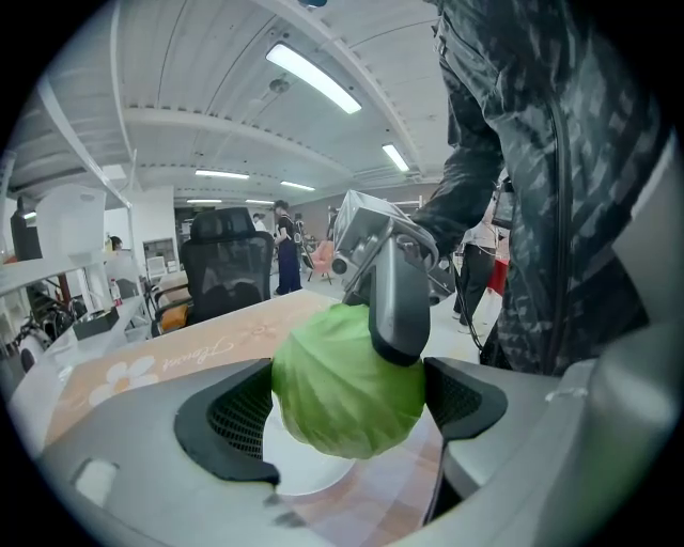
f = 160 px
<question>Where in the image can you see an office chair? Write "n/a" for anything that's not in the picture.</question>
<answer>(222, 274)</answer>
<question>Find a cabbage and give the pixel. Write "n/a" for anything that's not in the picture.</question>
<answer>(347, 379)</answer>
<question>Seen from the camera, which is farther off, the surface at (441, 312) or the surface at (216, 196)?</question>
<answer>the surface at (216, 196)</answer>
